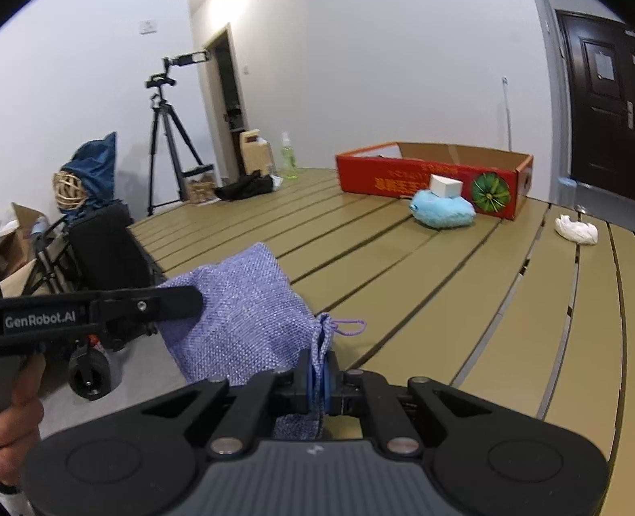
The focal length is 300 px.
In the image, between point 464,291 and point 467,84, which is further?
point 467,84

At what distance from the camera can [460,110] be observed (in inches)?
54.58

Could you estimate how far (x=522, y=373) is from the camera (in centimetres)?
14.6

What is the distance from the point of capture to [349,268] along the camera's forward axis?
0.297 meters

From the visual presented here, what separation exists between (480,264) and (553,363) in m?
0.138

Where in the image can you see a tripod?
(166, 144)

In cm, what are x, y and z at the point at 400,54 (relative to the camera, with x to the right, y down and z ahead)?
(49.9, -126.2, 148.1)

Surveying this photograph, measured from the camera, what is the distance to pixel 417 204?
0.372 m

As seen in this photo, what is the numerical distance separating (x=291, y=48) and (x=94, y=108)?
1.723 metres

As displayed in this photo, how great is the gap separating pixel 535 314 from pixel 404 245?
0.168 m

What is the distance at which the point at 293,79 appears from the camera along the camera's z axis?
224.4 centimetres

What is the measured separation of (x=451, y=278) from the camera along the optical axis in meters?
0.260

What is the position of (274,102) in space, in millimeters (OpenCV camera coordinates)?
(-401, -1472, 2546)

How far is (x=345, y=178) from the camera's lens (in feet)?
1.801

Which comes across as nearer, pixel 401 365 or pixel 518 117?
pixel 401 365

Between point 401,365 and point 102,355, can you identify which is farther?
point 102,355

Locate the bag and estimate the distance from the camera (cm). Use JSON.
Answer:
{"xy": [243, 302], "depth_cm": 17.2}

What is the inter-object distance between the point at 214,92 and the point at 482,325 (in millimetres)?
4172

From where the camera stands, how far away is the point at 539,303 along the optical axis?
200mm
